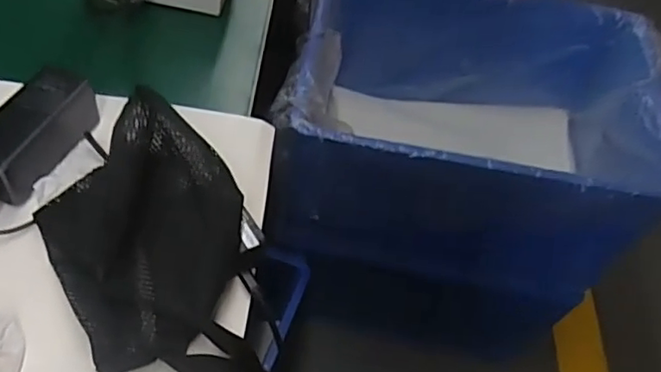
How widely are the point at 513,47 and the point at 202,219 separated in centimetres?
85.3

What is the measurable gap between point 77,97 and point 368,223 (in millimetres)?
640

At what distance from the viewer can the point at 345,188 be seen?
1.036 metres

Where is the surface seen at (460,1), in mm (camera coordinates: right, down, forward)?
(220, -322, 1097)

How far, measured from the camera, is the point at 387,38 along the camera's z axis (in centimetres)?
115.1

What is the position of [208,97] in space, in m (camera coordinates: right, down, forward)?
(-0.169, -0.122, 0.796)

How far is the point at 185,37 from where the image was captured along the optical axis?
0.721m

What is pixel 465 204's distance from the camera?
994mm

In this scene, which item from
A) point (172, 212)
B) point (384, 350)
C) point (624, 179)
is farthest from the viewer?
point (384, 350)

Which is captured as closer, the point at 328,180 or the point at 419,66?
the point at 328,180

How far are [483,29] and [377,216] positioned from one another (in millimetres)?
391

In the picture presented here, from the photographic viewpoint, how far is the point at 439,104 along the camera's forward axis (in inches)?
48.07

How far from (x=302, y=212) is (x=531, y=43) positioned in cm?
50.2

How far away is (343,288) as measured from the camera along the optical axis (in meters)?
1.106

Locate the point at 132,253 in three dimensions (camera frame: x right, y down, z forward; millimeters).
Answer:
(-153, 52, 431)

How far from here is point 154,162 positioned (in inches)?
17.68

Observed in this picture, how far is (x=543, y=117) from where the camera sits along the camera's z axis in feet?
3.825

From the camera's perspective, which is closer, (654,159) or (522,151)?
(654,159)

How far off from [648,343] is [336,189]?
851mm

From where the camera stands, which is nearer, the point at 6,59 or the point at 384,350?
the point at 6,59

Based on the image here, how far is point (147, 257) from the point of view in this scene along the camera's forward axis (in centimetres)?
43.2

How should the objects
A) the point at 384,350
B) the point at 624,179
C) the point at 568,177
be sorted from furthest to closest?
the point at 384,350, the point at 624,179, the point at 568,177

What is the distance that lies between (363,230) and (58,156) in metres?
0.645
